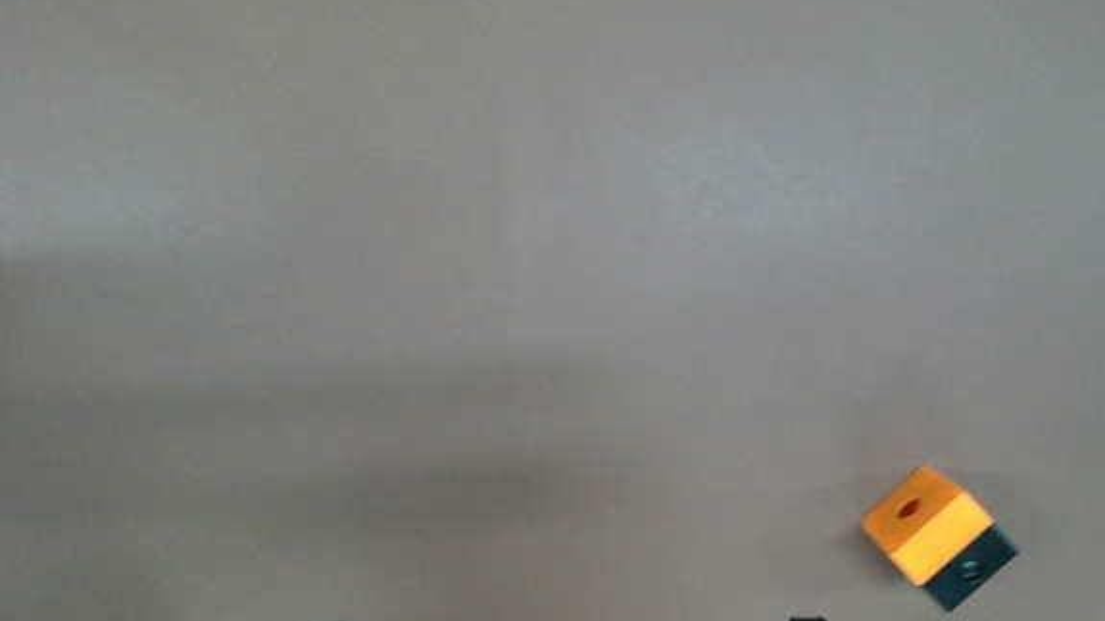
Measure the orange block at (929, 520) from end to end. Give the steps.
True span: about 7.3 cm
Opposite edges: (890, 556), (964, 489)
Apparent span = sqrt((964 - 890)^2 + (556 - 489)^2) = 100 px
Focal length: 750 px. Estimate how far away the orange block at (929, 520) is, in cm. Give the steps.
Depth = focal length * true span / apparent span = 750 * 7.3 / 100 = 54.8 cm
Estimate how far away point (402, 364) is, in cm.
60.4
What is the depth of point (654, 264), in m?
0.589
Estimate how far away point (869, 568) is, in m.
0.620
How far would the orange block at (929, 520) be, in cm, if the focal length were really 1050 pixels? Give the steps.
Depth = focal length * true span / apparent span = 1050 * 7.3 / 100 = 76.7 cm
